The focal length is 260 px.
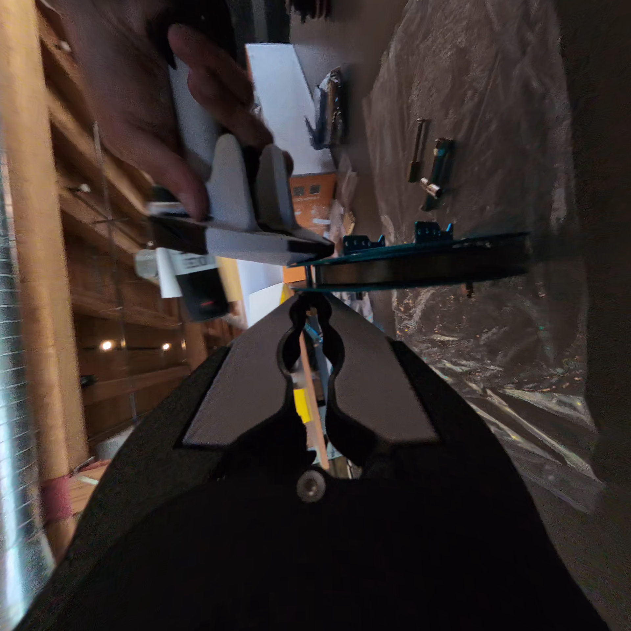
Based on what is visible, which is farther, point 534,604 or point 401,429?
point 401,429

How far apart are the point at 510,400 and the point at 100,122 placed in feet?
0.958

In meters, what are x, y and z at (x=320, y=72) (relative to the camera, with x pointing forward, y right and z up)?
(0.373, 0.007, 0.343)

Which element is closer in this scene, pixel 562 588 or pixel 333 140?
pixel 562 588

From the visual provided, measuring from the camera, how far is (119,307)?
379.6cm

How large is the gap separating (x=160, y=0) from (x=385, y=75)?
17.0cm

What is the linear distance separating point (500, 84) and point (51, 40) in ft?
20.099

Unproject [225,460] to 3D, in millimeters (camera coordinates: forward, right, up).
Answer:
(60, -20, -33)

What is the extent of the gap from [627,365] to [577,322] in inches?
0.89

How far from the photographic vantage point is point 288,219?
0.155m

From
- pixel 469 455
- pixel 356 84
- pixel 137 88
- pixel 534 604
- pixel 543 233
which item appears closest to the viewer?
pixel 534 604

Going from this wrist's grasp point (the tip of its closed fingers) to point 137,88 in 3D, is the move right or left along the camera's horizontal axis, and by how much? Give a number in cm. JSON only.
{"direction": "left", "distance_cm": 10.0}

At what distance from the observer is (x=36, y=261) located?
2392mm

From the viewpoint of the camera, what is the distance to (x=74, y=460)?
2355 millimetres

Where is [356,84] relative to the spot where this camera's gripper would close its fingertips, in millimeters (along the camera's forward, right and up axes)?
(125, 43, 228)

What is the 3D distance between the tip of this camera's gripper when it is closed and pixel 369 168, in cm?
20.1

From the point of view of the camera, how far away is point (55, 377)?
7.623 feet

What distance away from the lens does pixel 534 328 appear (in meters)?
0.138

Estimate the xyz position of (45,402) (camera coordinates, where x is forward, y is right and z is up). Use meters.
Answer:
(2.280, -2.325, -0.749)

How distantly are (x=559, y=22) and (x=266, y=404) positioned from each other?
0.183m

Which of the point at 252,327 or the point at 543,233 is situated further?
the point at 543,233

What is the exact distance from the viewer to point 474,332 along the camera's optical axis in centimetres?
18.0

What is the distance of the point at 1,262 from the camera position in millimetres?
2041

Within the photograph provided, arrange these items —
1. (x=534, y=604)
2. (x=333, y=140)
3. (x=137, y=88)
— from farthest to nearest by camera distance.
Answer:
(x=333, y=140), (x=137, y=88), (x=534, y=604)

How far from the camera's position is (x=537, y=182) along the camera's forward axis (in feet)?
0.408

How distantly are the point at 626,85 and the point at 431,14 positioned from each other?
0.138m

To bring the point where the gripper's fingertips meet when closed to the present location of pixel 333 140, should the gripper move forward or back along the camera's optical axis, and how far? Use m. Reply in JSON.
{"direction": "forward", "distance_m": 0.174}
